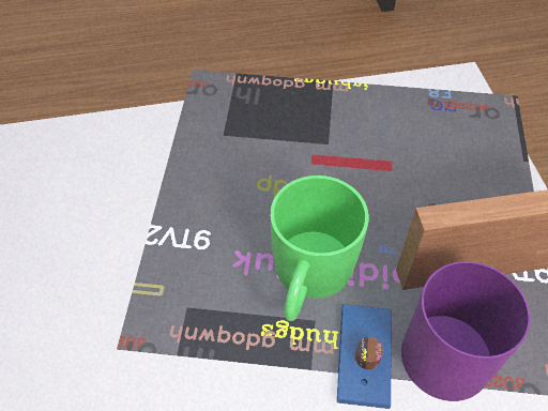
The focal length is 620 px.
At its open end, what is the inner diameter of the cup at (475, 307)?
~3.1 inches

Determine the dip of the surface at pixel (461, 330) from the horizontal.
~0 degrees

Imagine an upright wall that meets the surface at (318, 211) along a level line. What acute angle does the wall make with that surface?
~4 degrees

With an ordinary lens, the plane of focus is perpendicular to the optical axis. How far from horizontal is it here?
~36 degrees

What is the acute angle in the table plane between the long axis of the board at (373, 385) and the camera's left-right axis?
~83 degrees

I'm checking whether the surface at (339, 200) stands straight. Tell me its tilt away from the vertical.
~2 degrees

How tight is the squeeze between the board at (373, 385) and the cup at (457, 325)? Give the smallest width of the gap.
~0.4 inches

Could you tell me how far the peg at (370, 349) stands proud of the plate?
~0.7 inches

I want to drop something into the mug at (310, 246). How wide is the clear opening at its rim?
~3.1 inches

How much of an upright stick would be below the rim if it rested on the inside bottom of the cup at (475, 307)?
~3.7 inches

